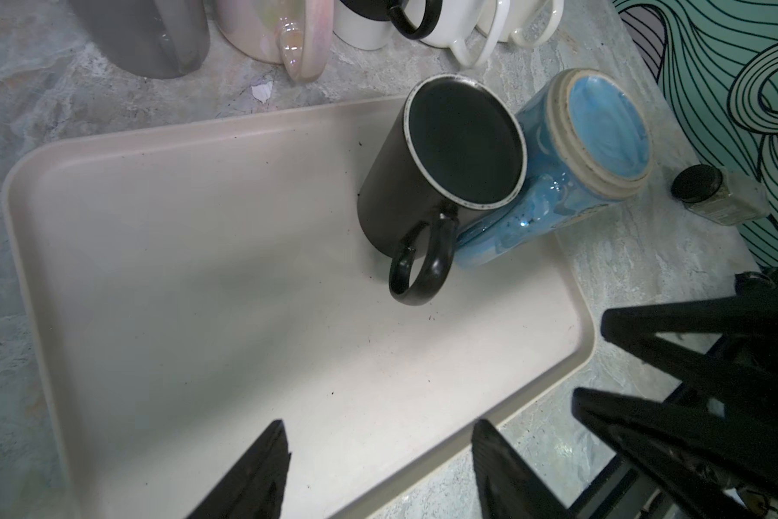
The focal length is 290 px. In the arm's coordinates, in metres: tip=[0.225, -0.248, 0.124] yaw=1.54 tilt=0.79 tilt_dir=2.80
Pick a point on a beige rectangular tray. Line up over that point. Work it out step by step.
Beige rectangular tray: at (215, 314)
Spot straight below the gripper: (329, 389)
Offset right in the image ≈ -0.076 m
Offset up in the image ≈ 0.046 m
Image right, in the arm's axes = (cos(yaw), sin(yaw)) = (cos(1.54), sin(1.54)) = (0.031, 1.000)
Image up, in the arm's axes = (-sin(yaw), cos(yaw)) = (-1.000, 0.031)
Move = offset right * image right + offset up * image up = -0.076 * (0.031, 1.000) + 0.046 * (-1.000, 0.031) = (-0.048, -0.075) m
Goal = tip + move = (0.225, -0.248) + (-0.048, -0.075) = (0.177, -0.323) m
Distance to move = sqrt((-0.048)^2 + (-0.075)^2) = 0.089 m
Lined up before moving (within 0.02 m)? 0.089 >= 0.02, so no
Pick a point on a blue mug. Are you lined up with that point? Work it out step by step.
Blue mug: at (581, 121)
Spot straight below the gripper: (329, 389)
Offset right in the image ≈ 0.126 m
Offset up in the image ≈ 0.144 m
Image right, in the arm's axes = (cos(yaw), sin(yaw)) = (cos(1.54), sin(1.54)) = (0.031, 1.000)
Image up, in the arm's axes = (-sin(yaw), cos(yaw)) = (-1.000, 0.031)
Move = offset right * image right + offset up * image up = 0.126 * (0.031, 1.000) + 0.144 * (-1.000, 0.031) = (-0.140, 0.130) m
Goal = tip + move = (0.225, -0.248) + (-0.140, 0.130) = (0.085, -0.118) m
Distance to move = sqrt((-0.140)^2 + 0.130^2) = 0.191 m
Lined up (within 0.02 m)? 0.191 >= 0.02, so no
